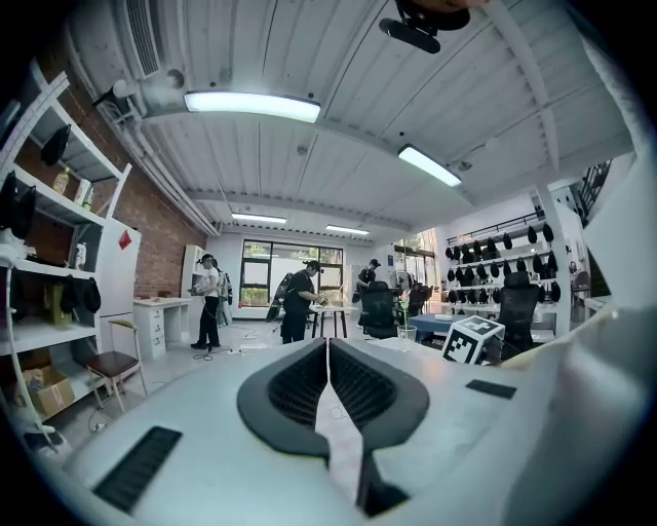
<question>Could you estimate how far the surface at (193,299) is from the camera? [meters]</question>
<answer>2.7</answer>
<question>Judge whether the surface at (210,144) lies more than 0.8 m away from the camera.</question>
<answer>Yes.</answer>
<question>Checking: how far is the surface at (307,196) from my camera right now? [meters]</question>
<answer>3.2</answer>
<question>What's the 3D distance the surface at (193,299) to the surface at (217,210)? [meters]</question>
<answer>2.3</answer>
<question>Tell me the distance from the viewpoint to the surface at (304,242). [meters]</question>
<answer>5.2</answer>
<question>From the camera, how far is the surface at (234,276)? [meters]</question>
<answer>4.6</answer>
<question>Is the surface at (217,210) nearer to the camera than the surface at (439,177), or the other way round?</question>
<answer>surface at (439,177)</answer>
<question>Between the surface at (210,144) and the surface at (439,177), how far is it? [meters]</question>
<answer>3.3</answer>
